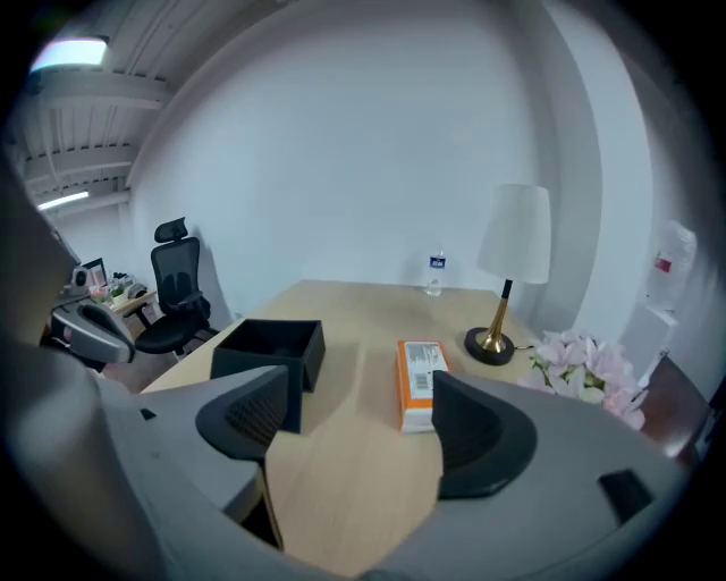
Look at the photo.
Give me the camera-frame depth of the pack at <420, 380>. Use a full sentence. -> In camera coordinates, the pack at <420, 380> has a depth of 229 millimetres.
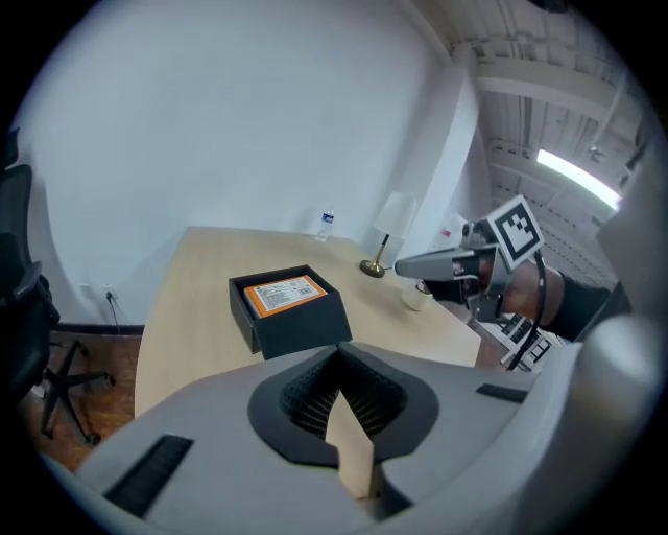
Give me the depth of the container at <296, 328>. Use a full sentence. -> In camera coordinates, the container at <296, 328> has a depth of 254 millimetres.
